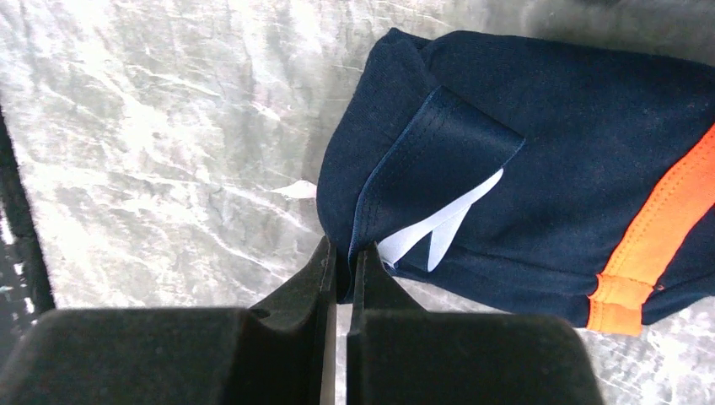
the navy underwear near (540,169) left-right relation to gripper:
right
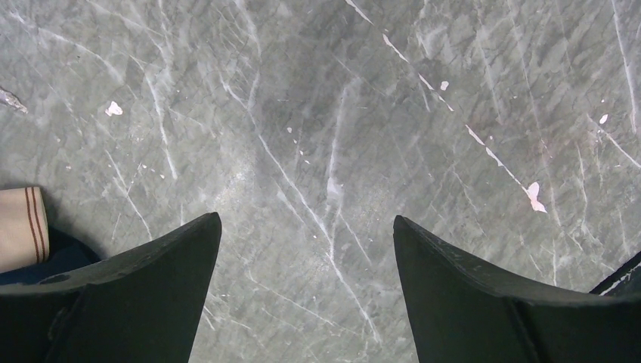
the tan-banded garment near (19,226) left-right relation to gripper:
left
